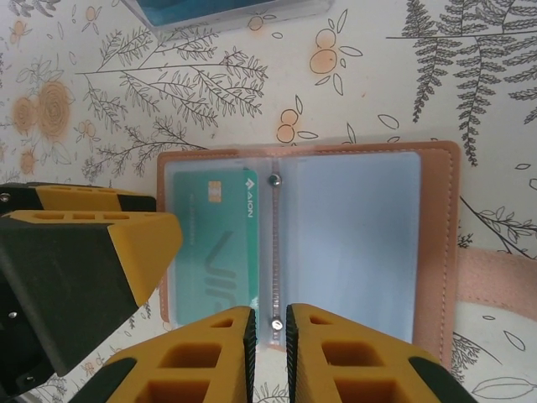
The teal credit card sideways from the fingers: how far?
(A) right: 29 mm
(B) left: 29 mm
B
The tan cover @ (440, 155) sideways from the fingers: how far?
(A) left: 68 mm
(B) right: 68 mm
B
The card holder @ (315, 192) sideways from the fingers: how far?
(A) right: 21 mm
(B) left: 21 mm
A
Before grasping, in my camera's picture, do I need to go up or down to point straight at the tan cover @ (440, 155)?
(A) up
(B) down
A
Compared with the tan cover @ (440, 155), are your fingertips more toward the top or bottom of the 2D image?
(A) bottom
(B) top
A
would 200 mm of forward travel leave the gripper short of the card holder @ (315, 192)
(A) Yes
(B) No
B
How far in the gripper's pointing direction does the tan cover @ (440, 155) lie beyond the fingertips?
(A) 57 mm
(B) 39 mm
A
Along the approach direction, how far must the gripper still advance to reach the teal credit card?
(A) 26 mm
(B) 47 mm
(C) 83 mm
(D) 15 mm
C
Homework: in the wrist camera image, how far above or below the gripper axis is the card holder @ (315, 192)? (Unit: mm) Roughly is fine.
Up: 8 mm
